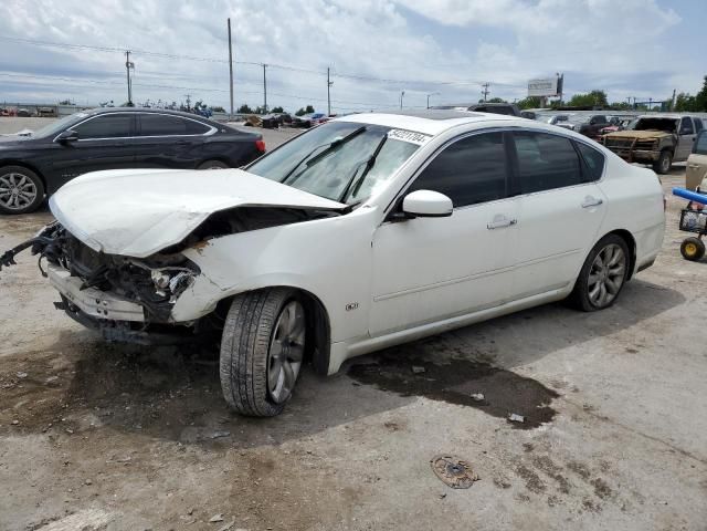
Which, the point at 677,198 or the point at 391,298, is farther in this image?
the point at 677,198

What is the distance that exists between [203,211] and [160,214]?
24cm

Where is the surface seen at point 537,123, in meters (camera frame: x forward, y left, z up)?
(4.66, -1.43, 1.11)

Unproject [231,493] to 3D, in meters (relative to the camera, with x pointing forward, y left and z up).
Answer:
(2.67, 0.55, -1.02)

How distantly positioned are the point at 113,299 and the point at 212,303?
1.87 feet

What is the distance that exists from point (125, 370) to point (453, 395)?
206cm

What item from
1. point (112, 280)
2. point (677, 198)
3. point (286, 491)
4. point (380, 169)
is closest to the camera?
point (286, 491)

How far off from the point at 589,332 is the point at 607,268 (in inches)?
27.1

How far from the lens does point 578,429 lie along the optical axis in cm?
333

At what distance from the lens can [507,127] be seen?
4297mm

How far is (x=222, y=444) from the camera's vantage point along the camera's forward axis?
10.0 feet

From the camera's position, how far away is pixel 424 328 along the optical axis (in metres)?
3.90

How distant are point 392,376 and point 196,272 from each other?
5.03ft

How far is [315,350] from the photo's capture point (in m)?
3.57

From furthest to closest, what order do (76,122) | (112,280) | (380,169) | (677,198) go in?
(677,198) → (76,122) → (380,169) → (112,280)

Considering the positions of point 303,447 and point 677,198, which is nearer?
point 303,447

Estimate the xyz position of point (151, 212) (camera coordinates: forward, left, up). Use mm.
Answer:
(3061, 1032, 269)

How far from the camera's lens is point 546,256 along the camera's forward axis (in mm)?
4445

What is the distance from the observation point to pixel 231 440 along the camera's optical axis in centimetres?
308

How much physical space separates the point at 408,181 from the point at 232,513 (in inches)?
82.7

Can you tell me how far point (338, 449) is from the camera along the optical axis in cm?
305

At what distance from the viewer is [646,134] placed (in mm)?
17031

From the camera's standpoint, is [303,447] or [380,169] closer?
[303,447]
